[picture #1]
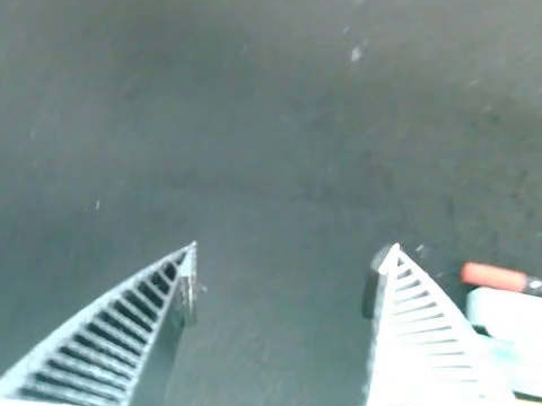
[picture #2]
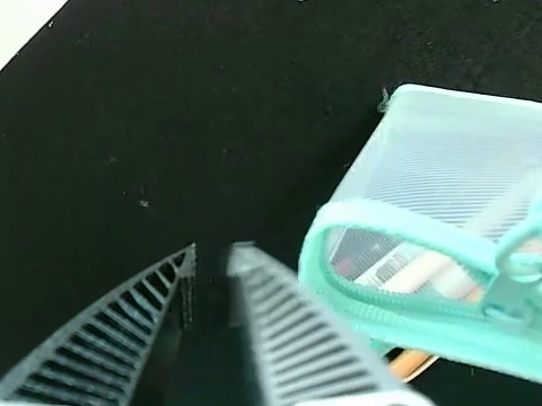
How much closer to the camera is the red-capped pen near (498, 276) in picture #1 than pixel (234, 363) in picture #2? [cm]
7.2 centimetres
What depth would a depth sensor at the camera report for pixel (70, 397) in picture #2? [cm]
8.4 centimetres
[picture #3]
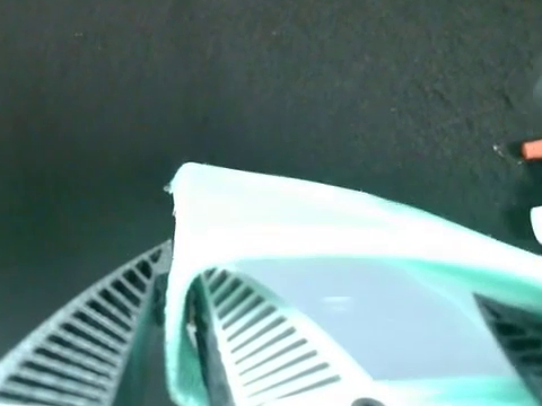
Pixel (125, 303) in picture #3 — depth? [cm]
10.8 centimetres
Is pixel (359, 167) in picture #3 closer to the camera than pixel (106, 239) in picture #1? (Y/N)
N
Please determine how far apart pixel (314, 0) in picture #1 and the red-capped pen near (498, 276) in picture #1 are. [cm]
17.9 centimetres
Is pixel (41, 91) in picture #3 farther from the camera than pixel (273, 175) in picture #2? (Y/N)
Y
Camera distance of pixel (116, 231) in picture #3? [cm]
34.3 centimetres
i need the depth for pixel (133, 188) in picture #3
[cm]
34.2 centimetres
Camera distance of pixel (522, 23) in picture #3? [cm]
28.5 centimetres
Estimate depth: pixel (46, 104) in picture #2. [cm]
37.3 centimetres
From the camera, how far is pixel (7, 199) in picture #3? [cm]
36.9 centimetres
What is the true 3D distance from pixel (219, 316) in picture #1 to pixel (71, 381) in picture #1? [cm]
15.4 centimetres
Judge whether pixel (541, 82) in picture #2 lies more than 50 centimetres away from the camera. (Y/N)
N
